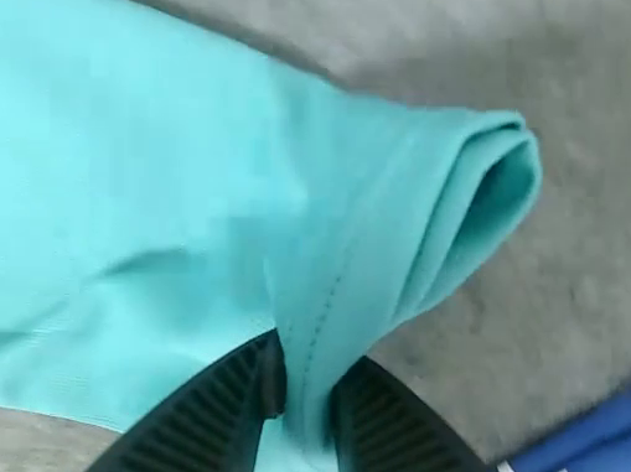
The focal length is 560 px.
Using depth, how far is the teal shirt located at <118, 182> from the spot at pixel <119, 186>? Tell me briefly. -> Around 0.1 cm, point to point.
Which would the camera see as farther away: the spot at pixel <532, 392> or the teal shirt located at <118, 182>? Answer in a sentence. -> The spot at pixel <532, 392> is further away.
please estimate depth for the spot at pixel <201, 148>
Answer in a sentence. -> The depth is 16.8 cm.
So how far away from us is the spot at pixel <367, 57> in this picture? Tell me briefly. -> Maybe 16.8 cm.
Can you tell how far the spot at pixel <195, 67> is from the camera? Tell me briefly. -> Around 16.3 cm.
